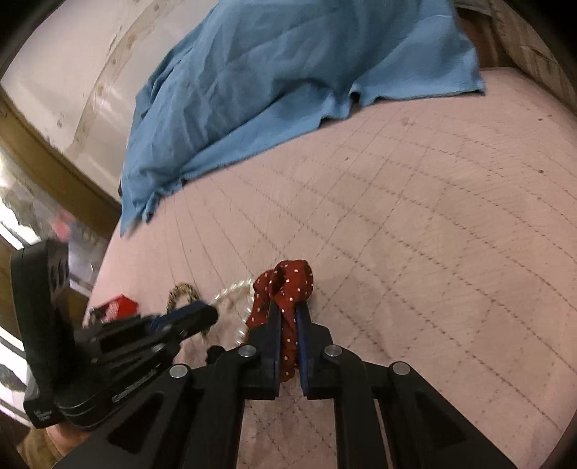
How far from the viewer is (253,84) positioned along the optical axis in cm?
29.6

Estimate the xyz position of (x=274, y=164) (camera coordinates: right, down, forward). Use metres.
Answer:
(-0.014, -0.118, 0.293)

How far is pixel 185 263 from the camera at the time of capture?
0.938 feet

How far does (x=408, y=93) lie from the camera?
0.721ft

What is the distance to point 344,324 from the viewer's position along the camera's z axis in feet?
0.454

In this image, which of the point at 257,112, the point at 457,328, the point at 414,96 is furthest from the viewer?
the point at 257,112

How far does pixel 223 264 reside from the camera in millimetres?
240

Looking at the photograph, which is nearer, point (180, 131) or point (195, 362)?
point (195, 362)

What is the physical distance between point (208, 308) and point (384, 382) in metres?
0.143

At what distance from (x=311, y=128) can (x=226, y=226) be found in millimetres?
189

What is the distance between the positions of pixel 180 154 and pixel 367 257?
1.520 ft

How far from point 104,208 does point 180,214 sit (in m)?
1.053

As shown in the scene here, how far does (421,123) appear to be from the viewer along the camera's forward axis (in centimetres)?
18.7

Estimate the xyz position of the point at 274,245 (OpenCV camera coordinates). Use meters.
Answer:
(-0.009, -0.004, 0.212)

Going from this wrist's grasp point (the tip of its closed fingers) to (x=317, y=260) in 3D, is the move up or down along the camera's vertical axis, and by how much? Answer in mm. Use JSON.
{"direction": "up", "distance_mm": 28}

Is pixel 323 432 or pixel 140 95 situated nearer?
pixel 323 432

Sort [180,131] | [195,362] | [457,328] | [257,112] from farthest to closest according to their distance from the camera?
[180,131] > [257,112] > [195,362] > [457,328]

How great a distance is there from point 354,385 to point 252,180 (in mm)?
288

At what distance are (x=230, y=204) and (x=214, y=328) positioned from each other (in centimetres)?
17.1

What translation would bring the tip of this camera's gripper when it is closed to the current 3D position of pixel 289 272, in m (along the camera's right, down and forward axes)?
(0.001, -0.023, 0.000)

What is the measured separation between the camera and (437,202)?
13.9 cm

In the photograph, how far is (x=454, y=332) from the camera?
9.5cm

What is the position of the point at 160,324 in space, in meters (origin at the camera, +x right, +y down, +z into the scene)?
(-0.094, 0.057, 0.142)

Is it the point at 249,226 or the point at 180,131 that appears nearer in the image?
the point at 249,226

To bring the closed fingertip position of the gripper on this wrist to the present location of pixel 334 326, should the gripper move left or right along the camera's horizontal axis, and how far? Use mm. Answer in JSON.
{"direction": "right", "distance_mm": 33}

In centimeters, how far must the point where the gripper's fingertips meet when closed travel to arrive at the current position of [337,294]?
4.4

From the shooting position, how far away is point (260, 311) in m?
0.134
